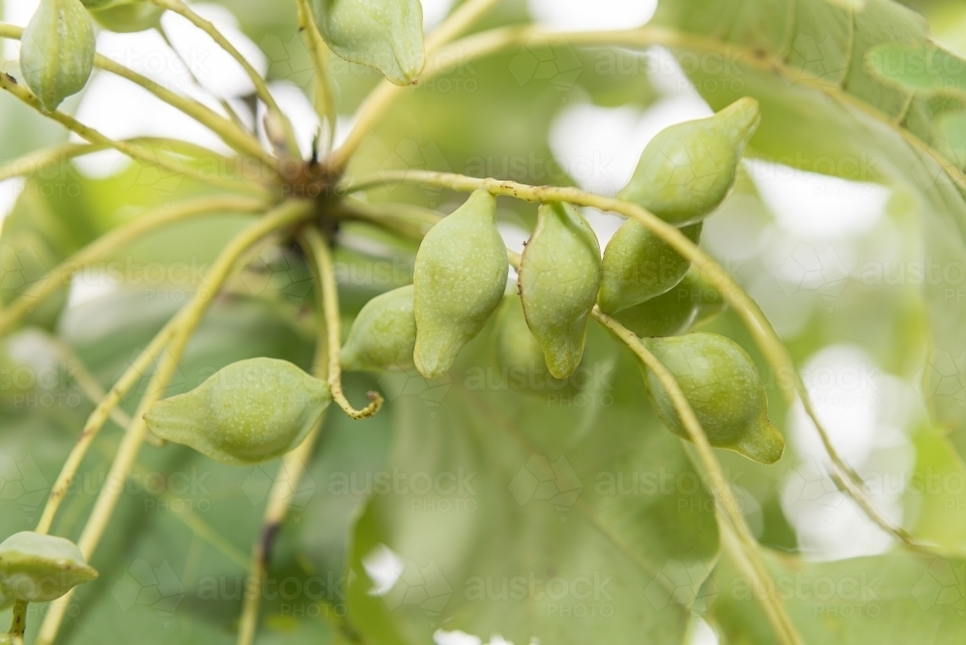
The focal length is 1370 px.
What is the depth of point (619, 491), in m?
0.184
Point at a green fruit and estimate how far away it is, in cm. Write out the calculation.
Location: (457, 283)
Opposite edges: (428, 378), (484, 190)
Size in the image = √((484 − 428)² + (378 − 190)²) = 196 px
Real size ≈ 2.0 cm
Distance from the camera = focal length × real size ÷ size in the image = 1370 × 2.0 ÷ 196 = 14.0 cm
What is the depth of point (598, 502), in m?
0.186
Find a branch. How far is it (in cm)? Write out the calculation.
Location: (716, 281)
Opposite edges: (373, 175), (933, 546)
Size in the image = √((933 − 373)² + (546 − 175)²) = 672 px
Real size ≈ 7.0 cm
Distance from the camera = focal length × real size ÷ size in the image = 1370 × 7.0 ÷ 672 = 14.3 cm
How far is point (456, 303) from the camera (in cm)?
13.9
